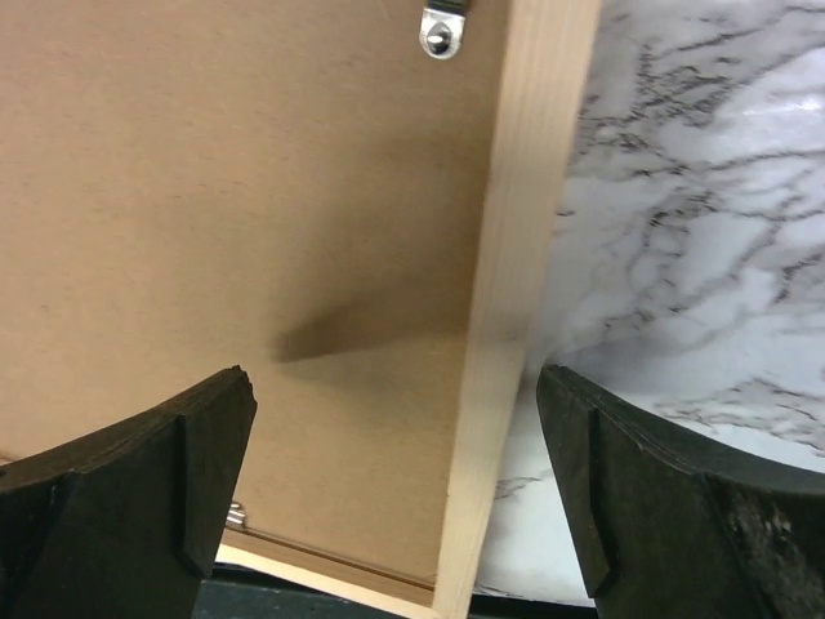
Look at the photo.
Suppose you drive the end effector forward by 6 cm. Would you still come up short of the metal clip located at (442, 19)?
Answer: Nope
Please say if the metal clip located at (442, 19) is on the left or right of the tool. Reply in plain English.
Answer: That's right.
